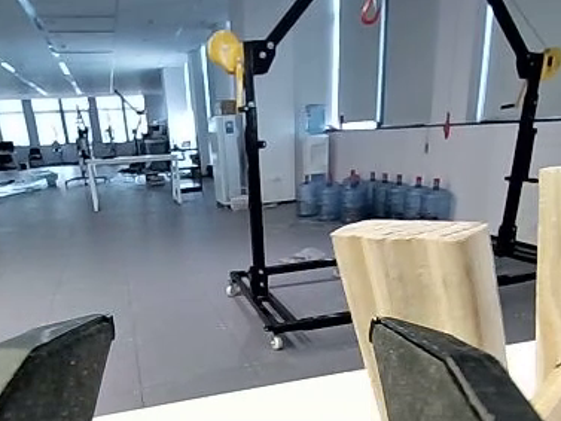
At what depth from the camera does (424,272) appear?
0.134m

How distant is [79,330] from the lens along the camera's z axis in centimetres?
8.0

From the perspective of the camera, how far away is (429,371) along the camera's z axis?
0.071m

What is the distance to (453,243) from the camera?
13.1 centimetres

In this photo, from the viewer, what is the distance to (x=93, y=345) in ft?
0.277

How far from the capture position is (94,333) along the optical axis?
86 millimetres

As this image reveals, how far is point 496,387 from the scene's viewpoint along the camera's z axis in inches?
2.45

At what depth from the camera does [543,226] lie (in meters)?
0.191
